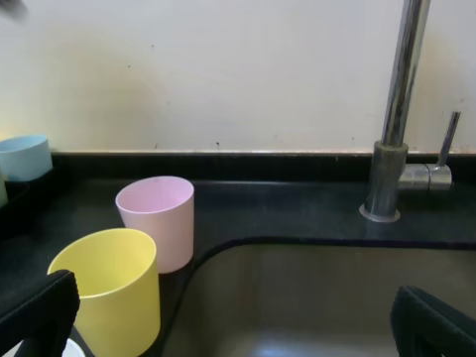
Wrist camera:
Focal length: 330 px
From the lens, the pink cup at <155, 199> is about 34.8 centimetres away.
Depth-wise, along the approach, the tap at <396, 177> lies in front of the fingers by 27.1 centimetres.
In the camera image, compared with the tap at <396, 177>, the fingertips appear lower.
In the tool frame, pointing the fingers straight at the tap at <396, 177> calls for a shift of 18.4 centimetres right and 9.9 centimetres down.
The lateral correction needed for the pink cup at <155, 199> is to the left.
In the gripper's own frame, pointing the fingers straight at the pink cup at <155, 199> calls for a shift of 8.9 centimetres left and 10.6 centimetres down.
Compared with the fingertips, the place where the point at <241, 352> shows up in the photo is lower.
